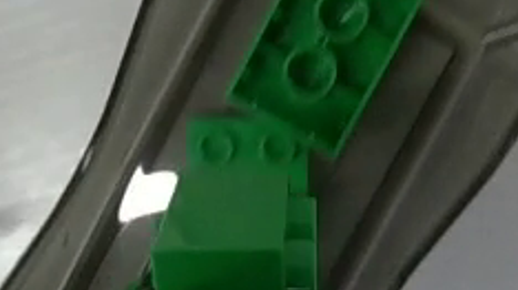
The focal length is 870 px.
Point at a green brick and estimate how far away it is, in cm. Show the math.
Pixel: (328, 43)
Opposite edges: (270, 11), (383, 71)
Apparent size = sqrt((383 - 270)^2 + (71 - 11)^2) = 128 px
True size: about 3.0 cm
Depth = focal length * true size / apparent size = 870 * 3.0 / 128 = 20.4 cm
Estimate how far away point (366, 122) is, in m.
0.236
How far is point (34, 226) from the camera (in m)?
0.242
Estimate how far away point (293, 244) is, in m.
0.146
